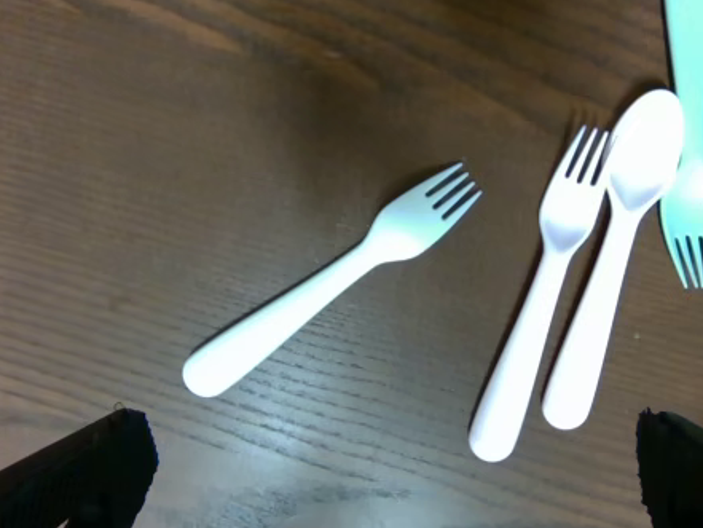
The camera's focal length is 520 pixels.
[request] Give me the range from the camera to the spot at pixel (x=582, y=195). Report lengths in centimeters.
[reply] ~22.9 cm
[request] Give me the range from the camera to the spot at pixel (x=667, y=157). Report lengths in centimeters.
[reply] ~22.1 cm
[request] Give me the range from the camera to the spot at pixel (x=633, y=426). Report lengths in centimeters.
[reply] ~24.5 cm
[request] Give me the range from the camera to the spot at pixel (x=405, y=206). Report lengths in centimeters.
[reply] ~22.8 cm
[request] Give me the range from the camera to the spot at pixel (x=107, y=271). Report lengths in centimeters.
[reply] ~24.1 cm
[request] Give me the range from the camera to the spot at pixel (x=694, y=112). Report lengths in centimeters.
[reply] ~22.3 cm
